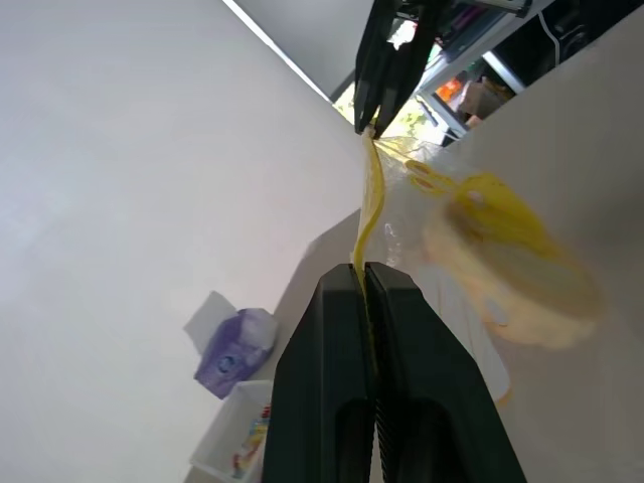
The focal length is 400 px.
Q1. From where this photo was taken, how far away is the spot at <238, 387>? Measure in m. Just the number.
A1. 0.493

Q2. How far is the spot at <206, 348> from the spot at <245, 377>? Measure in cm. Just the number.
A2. 7.9

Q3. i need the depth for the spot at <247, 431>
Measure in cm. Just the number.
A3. 47.4

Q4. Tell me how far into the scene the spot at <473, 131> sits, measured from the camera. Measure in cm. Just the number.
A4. 61.7

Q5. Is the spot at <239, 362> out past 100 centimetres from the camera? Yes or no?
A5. No.

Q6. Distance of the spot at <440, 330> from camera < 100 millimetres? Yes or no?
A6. Yes.

